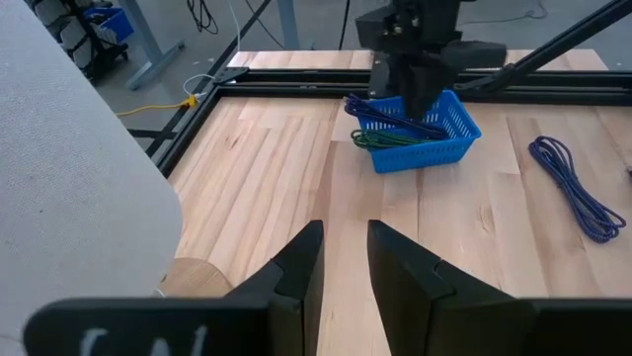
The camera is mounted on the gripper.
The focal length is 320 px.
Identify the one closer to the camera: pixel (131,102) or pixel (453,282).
pixel (453,282)

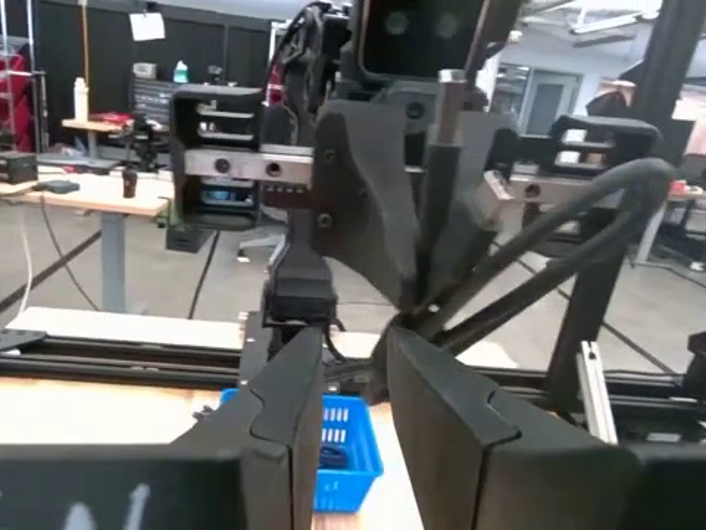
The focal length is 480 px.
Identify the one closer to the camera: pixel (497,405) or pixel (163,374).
pixel (497,405)

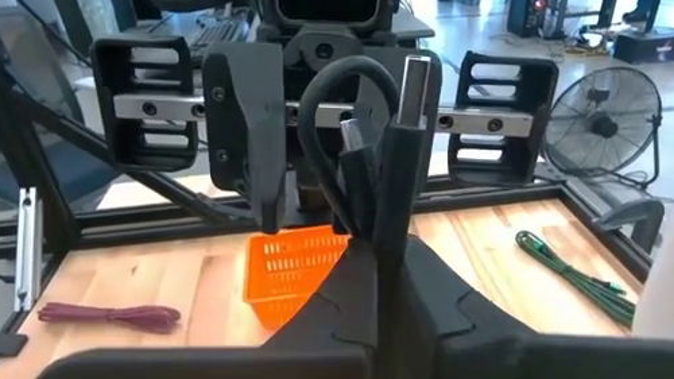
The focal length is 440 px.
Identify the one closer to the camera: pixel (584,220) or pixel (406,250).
pixel (406,250)

